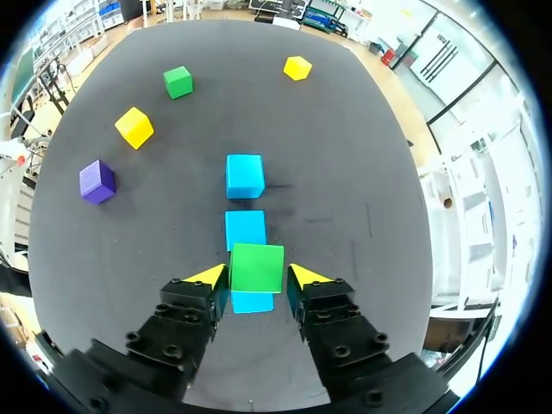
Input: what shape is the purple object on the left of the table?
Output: It's a cube.
Input: whats closer to the camera the blue cube at pixel 253,301 or point 300,198
Reply in plain English.
Output: Measured from the camera, the closer of the blue cube at pixel 253,301 and point 300,198 is the blue cube at pixel 253,301.
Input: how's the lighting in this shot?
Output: Bright and fairly even.
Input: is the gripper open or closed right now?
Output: The gripper is partly open, with a gap between its two fingers.
Input: I'm wondering how far the green cube at pixel 258,267 is from point 247,324. Give it in cm. Reply in plain English.
Output: The actual distance between point 247,324 and the green cube at pixel 258,267 is close to 8.4 cm.
